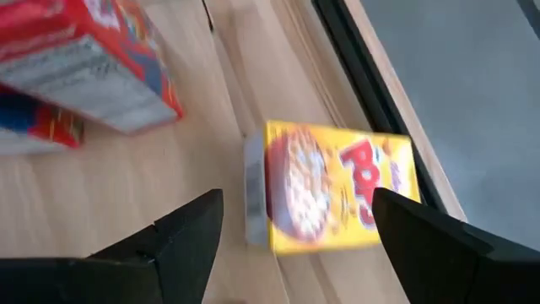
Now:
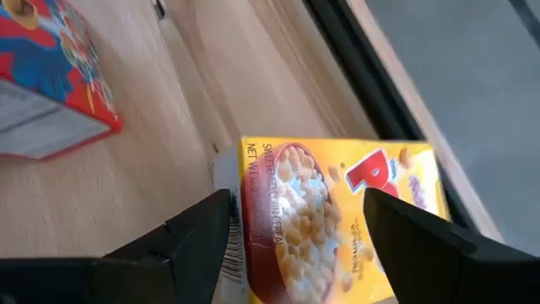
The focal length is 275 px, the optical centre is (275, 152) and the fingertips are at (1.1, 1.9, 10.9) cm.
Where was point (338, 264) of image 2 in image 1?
[330, 214]
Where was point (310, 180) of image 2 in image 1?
[313, 155]
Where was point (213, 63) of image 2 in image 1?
[247, 70]
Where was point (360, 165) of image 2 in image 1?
[350, 149]
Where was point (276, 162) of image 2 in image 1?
[289, 141]
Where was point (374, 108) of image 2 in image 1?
[368, 104]
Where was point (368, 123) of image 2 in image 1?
[363, 116]
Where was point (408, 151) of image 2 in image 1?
[390, 142]
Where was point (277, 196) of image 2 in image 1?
[288, 163]
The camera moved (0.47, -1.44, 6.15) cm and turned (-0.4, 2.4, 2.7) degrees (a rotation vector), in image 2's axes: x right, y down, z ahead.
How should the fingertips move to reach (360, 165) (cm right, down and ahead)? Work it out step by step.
In image 1: (350, 149)
Lens distortion: small
Without the rotation = (350, 149) rotated by (0.4, -2.4, -2.7) degrees = (338, 144)
Parallax in x = 338 − 360 = -22 px
Pixels from centre = 338 − 275 = 63 px
Depth = (focal length × move right − pixels from centre × move ahead) / parallax = (275 × 0.47 − 63 × 6.15) / (-22) = (129.25 − 387.45) / (-22) = -258.2 / (-22) = 11.7 cm
Right of the camera = (x − centre x) × depth / focal length = (360 − 275) × 11.7 / 275 = 3.6 cm
Down from the camera = (y − centre y) × depth / focal length = (165 − 152) × 11.7 / 275 = 0.6 cm
Offset = (right, down, depth) − fingertips = (3.6, 0.6, 11.7) − (1.1, 1.9, 10.9) = (2.5, -1.3, 0.8) cm
Between the fingers? maybe
